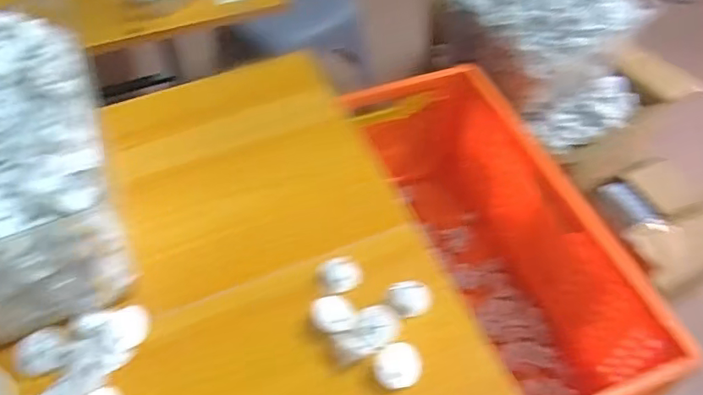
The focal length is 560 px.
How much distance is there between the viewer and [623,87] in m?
1.05

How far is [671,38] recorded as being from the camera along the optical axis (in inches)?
61.13

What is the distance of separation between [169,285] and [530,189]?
0.58 m

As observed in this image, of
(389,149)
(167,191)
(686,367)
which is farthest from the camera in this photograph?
(389,149)

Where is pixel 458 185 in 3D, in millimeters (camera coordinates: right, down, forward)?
(217, -24, 1140)

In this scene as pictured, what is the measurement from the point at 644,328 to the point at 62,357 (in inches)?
26.71

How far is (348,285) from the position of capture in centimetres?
48.9

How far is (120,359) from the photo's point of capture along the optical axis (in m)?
0.45

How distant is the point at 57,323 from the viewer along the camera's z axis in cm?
45.6

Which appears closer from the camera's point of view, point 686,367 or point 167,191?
point 167,191

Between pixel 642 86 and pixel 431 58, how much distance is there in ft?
1.36

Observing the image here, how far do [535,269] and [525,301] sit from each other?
7.4cm

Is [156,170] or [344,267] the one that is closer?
[344,267]

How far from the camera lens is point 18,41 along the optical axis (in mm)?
484

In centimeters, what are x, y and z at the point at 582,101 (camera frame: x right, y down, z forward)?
(42.3, -17.7, 103.4)

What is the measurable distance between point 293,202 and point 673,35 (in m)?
1.41

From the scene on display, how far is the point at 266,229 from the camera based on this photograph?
0.58 meters

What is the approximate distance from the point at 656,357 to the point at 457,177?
0.50 meters

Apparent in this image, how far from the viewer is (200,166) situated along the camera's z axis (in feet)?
1.92

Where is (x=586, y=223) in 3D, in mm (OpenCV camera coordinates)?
(328, 37, 788)

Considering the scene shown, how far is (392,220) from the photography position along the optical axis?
0.58m

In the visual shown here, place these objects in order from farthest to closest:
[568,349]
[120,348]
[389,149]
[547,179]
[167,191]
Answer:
[389,149]
[568,349]
[547,179]
[167,191]
[120,348]

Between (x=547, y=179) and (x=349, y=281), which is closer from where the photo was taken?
(x=349, y=281)
